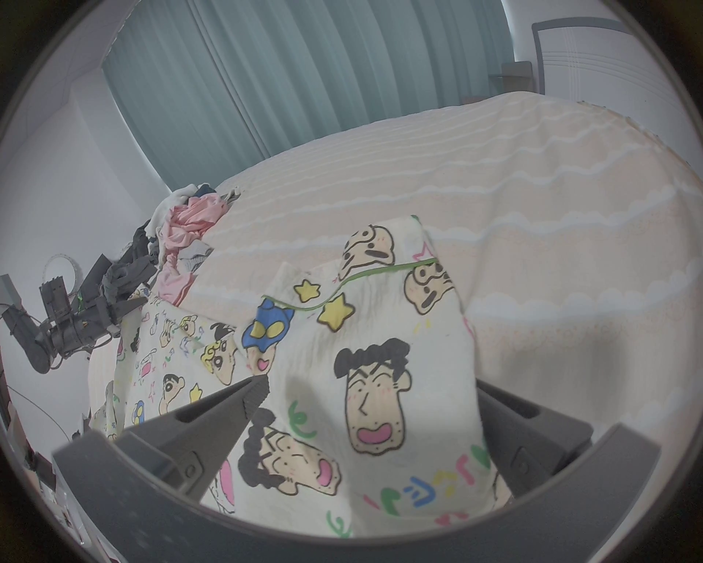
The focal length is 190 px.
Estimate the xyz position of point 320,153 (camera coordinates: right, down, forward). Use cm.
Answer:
(-10.2, -41.6, 54.1)

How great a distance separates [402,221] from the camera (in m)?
0.136

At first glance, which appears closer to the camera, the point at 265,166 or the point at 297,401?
the point at 297,401

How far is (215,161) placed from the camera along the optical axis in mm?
1295

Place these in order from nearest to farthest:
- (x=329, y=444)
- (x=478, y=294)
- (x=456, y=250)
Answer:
(x=329, y=444) → (x=478, y=294) → (x=456, y=250)

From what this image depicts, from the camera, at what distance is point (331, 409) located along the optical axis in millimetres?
97

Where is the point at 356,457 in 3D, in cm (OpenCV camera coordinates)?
(0.2, 9.1, 7.6)

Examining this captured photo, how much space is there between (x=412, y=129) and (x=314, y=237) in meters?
0.479

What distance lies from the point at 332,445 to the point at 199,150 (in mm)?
2184

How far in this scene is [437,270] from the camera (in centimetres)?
13.0

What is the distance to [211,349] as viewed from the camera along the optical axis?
0.504ft

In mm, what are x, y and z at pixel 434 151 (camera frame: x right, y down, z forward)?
(144, -225, 272)

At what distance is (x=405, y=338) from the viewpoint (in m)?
0.110

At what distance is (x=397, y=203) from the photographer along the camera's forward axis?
20.3cm

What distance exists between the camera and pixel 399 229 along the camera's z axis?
133 millimetres

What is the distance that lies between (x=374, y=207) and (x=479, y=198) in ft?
0.381

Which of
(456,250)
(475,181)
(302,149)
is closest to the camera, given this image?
(456,250)

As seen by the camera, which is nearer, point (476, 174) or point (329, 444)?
point (329, 444)

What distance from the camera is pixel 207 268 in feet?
0.890

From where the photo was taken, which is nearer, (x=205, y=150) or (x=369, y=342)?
(x=369, y=342)

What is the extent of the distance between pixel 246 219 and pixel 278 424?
0.373 m

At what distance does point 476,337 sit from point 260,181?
27.60 inches

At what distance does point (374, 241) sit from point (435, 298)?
0.186ft
